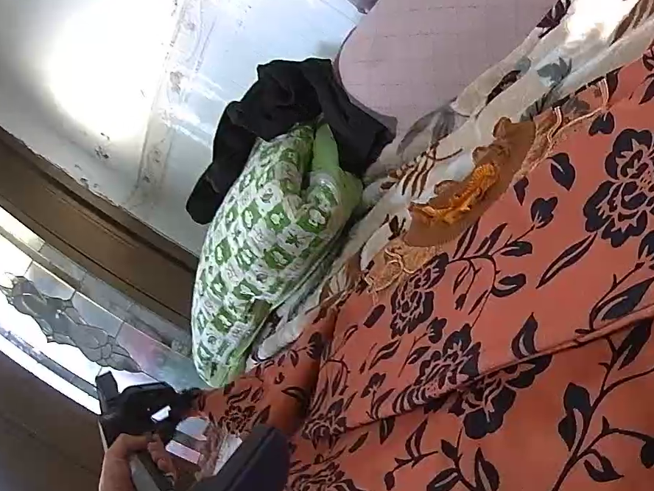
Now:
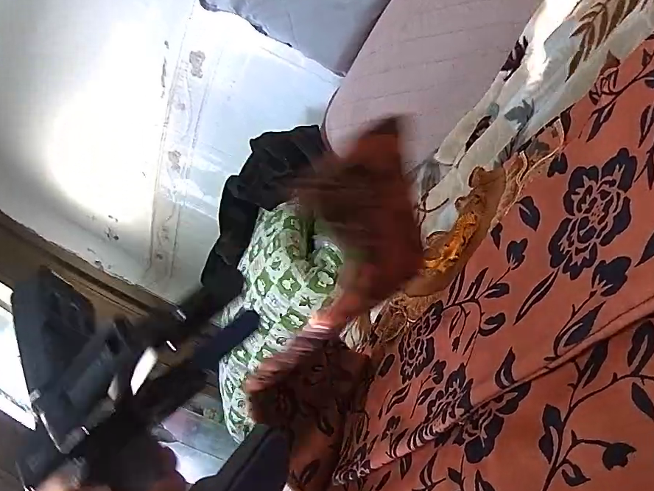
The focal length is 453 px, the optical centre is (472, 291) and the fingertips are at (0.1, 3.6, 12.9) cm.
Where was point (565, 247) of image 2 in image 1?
[606, 211]
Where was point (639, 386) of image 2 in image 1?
out of view
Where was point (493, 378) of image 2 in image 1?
[508, 345]
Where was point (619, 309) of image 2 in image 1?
out of view
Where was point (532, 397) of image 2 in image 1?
[553, 372]
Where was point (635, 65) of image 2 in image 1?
out of view
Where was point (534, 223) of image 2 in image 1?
[568, 182]
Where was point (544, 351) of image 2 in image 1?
[576, 322]
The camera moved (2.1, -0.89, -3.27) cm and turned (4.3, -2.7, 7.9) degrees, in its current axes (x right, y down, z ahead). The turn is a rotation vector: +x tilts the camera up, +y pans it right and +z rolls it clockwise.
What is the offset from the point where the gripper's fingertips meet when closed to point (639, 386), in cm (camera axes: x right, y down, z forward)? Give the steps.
In image 1: out of view, so can't triangulate
Depth ≈ 17.3 cm
Right of the camera ≈ 6.8 cm
Down from the camera ≈ 3.9 cm
Offset = (right, down, depth) - fingertips = (6.8, 3.9, 17.3) - (0.1, 3.6, 12.9) = (6.7, 0.3, 4.4) cm
Between the fingers? no
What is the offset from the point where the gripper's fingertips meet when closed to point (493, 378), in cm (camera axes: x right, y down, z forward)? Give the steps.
In image 1: (508, 345)
Lens distortion: small
Without the rotation = (508, 345) rotated by (-4.3, 2.7, -7.9) degrees = (540, 373)
Parallax in x = 540 - 493 = 47 px
Pixels from centre = 540 - 472 = 68 px
Depth = (focal length × move right - pixels from centre × move ahead) / parallax = (453 × 2.1 - 68 × (-3.27)) / 47 = (951.3 - (-222.36)) / 47 = 1173.66 / 47 = 25.0 cm
Right of the camera = (x - centre x) × depth / focal length = (493 - 472) × 25.0 / 453 = 1.2 cm
Down from the camera = (y - centre y) × depth / focal length = (378 - 291) × 25.0 / 453 = 4.8 cm
Offset = (right, down, depth) - fingertips = (1.2, 4.8, 25.0) - (0.1, 3.6, 12.9) = (1.1, 1.2, 12.1) cm
Between the fingers? no
